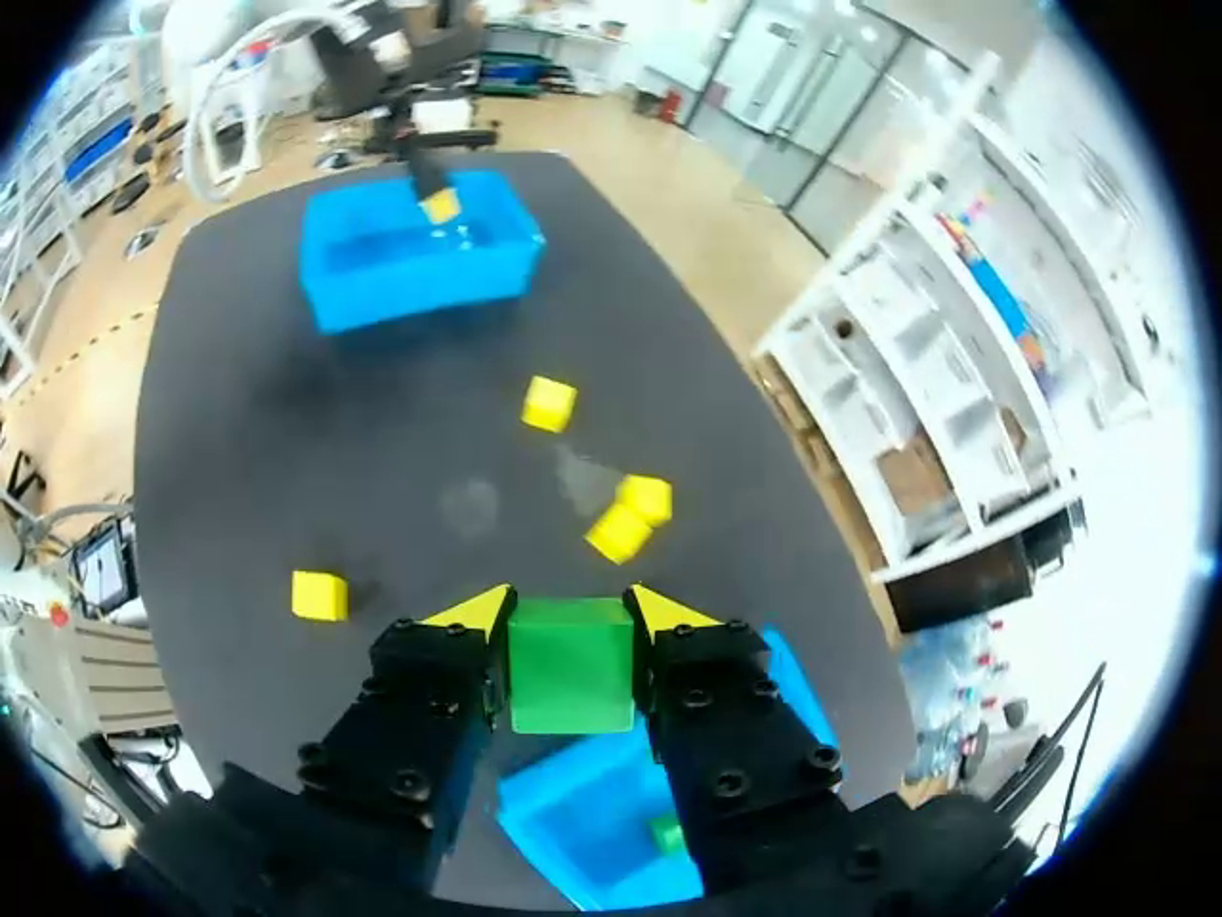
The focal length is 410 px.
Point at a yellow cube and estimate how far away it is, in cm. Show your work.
Location: (548, 400)
Opposite edges: (525, 397), (571, 412)
Apparent size = √((571 - 525)² + (412 - 397)²) = 48 px
Real size ≈ 3.9 cm
Distance = focal length · real size / apparent size = 410 · 3.9 / 48 = 33.3 cm
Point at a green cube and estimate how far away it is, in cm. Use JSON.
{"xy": [569, 644], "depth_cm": 9.3}
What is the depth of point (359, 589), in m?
0.247
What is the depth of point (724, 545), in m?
0.343
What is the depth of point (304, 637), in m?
0.217
